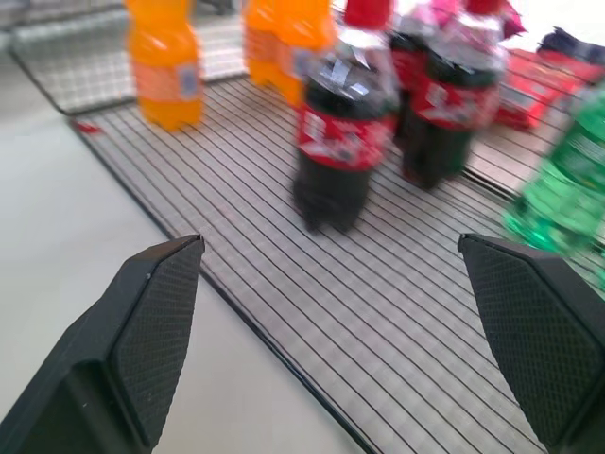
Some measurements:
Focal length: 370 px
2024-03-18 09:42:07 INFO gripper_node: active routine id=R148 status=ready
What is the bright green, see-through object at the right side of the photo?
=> A plastic bottle
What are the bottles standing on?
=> A wire rack shelf
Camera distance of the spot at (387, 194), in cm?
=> around 33.7 cm
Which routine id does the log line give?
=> R148
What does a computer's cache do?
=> It keeps recently or often used data close at hand so it can be reached faster.
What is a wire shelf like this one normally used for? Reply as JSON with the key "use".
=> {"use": "holding and displaying goods"}
